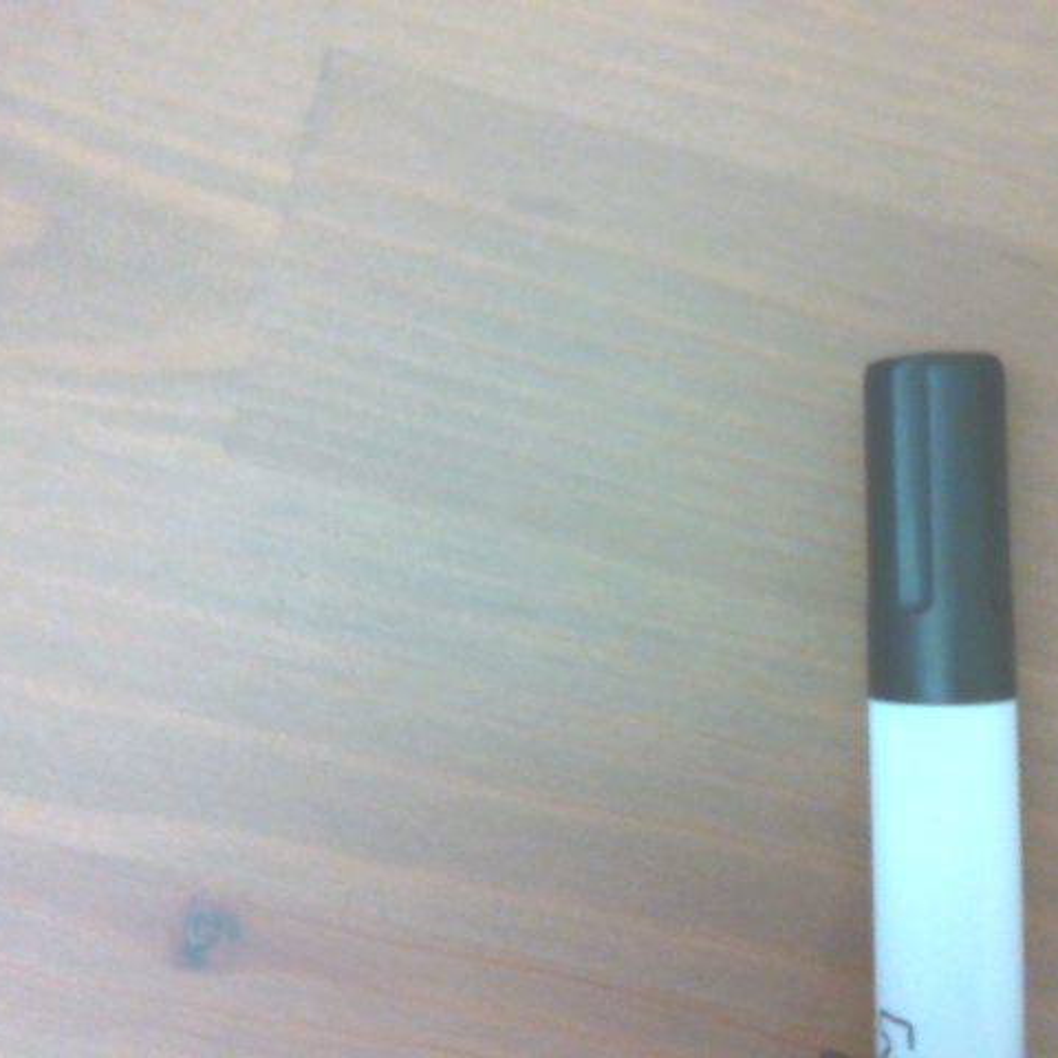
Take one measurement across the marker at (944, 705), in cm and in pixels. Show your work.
Physical span: about 1.5 cm
Edge pixels: (869, 707), (1014, 704)
Apparent span = sqrt((1014 - 869)^2 + (707 - 704)^2) = 145 px
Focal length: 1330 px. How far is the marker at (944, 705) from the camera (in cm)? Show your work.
Distance = focal length * physical span / apparent span = 1330 * 1.5 / 145 = 13.8 cm
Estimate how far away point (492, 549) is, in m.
0.151
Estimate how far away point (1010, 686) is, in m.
0.137
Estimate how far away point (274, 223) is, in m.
0.149
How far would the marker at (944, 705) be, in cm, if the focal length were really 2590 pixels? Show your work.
Distance = focal length * physical span / apparent span = 2590 * 1.5 / 145 = 26.8 cm
